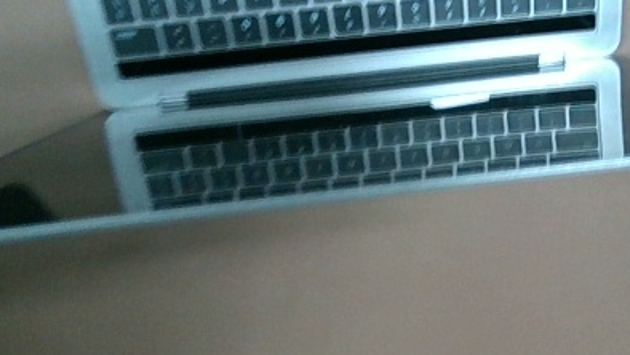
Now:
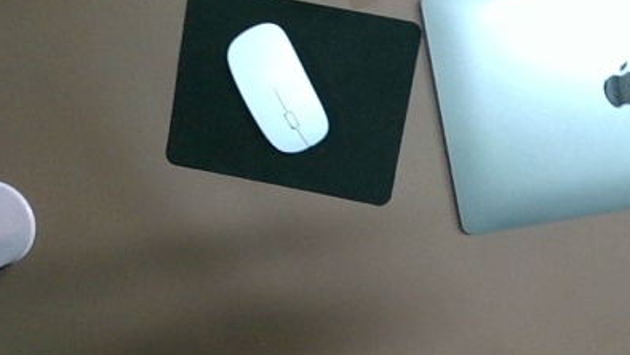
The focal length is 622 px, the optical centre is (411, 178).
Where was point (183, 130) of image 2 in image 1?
out of view
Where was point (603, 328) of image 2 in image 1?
[319, 245]
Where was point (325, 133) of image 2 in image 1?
out of view
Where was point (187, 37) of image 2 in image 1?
out of view
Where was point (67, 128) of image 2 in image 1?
out of view
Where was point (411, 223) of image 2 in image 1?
[20, 85]
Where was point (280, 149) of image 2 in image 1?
out of view
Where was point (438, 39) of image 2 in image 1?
out of view
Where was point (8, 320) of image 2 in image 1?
out of view
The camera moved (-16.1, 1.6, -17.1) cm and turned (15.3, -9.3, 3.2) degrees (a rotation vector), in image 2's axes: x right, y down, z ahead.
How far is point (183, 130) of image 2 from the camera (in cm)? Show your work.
Same point in image 1: out of view, so can't triangulate
Estimated depth ≈ 54.8 cm
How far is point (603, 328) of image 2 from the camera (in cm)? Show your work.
Same point in image 1: (319, 245)
Lens distortion: small
Without the rotation = (319, 245) rotated by (-15.3, 9.3, -3.2) degrees = (427, 424)
Shift in x = 427 − 603 = -176 px
Pixels from centre = 427 − 411 = 16 px
Depth = (focal length × move right − pixels from centre × move ahead) / shift = (622 × (-16.1) − 16 × (-17.1)) / (-176) = (-10014.2 − (-273.6)) / (-176) = -9740.6 / (-176) = 55.3 cm
